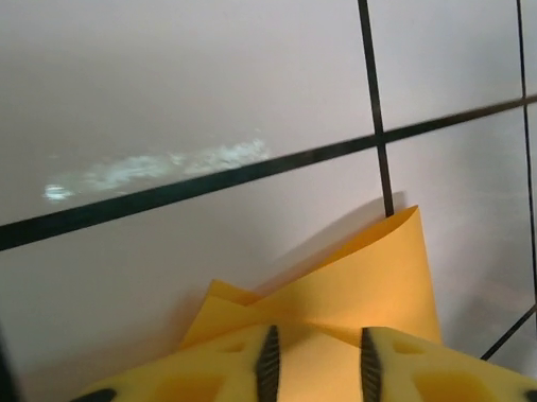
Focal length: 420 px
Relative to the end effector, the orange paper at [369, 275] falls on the right.
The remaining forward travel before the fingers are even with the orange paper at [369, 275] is 2.5 cm.
